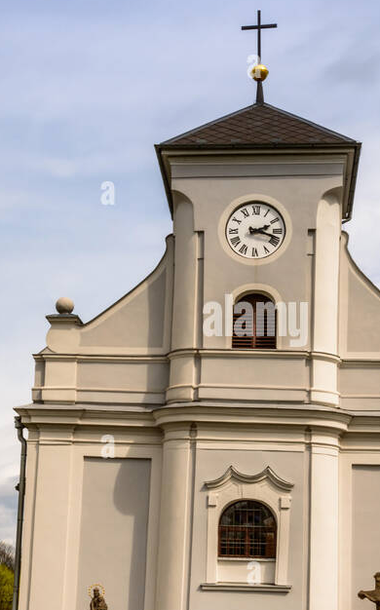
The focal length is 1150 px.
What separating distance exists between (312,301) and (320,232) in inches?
60.9

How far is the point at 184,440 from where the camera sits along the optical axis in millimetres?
23226

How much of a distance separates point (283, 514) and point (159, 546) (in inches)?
102

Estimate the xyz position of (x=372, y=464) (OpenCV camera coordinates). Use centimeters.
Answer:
(380, 331, 2354)

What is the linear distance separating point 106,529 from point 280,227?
7.31 meters

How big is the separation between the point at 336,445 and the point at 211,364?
10.1ft

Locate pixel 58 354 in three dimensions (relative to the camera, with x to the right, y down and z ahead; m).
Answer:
(-2.80, 1.06, 24.69)

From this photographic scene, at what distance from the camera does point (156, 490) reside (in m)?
23.6

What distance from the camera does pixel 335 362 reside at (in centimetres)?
2390

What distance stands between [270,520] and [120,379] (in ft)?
14.6

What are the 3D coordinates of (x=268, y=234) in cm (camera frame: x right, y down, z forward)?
(167, -150, 2442)

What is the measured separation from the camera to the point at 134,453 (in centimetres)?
2389

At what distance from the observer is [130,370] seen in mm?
24572

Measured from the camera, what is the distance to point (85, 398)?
80.1 feet

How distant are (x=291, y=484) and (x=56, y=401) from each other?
5.30m

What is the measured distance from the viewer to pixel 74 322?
2500cm

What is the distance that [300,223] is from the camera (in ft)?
80.0

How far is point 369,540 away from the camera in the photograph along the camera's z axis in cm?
2315
